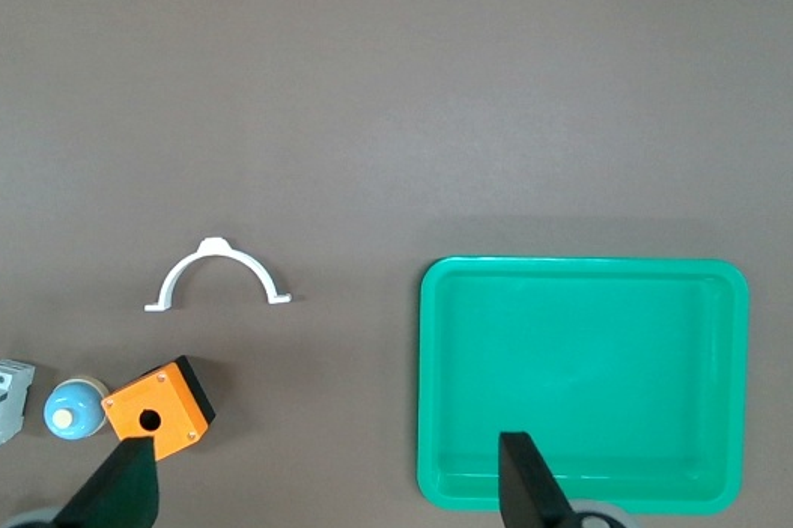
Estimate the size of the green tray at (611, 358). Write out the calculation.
True size ≈ 33.0 cm
Opposite edges: (420, 381), (743, 387)
Apparent size = √((743 - 420)² + (387 - 381)²) = 323 px
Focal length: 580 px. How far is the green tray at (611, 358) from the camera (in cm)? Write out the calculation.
Distance = focal length × true size / apparent size = 580 × 33.0 / 323 = 59.3 cm
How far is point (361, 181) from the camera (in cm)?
61.1
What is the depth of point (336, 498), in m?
0.63
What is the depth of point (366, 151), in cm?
61.0
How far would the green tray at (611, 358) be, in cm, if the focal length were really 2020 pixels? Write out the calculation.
Distance = focal length × true size / apparent size = 2020 × 33.0 / 323 = 206.4 cm
